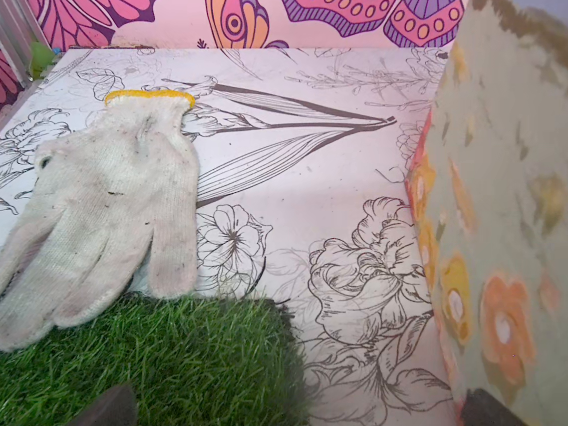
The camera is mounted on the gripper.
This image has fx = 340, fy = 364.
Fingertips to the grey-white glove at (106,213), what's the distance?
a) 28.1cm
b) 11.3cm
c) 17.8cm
c) 17.8cm
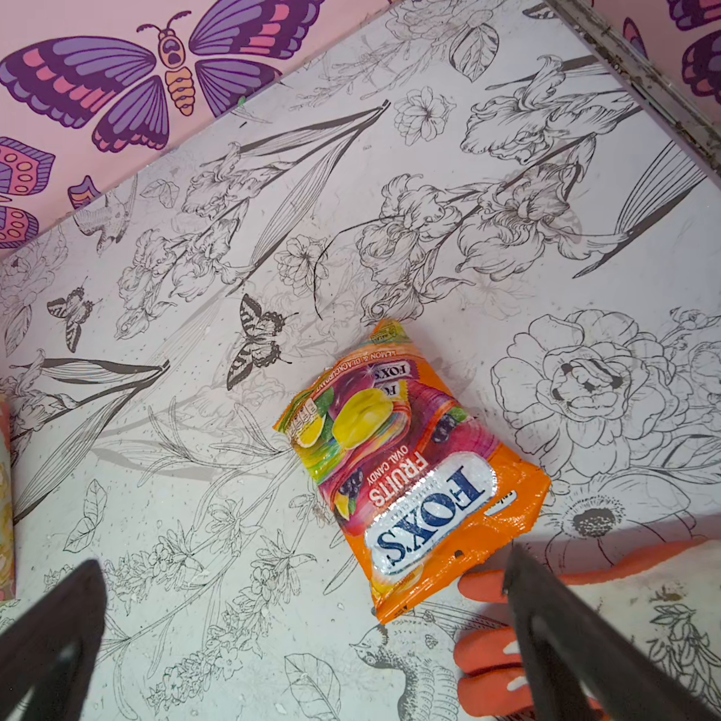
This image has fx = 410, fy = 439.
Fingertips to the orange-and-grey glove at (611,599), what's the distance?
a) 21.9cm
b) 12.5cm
a) 21.9cm
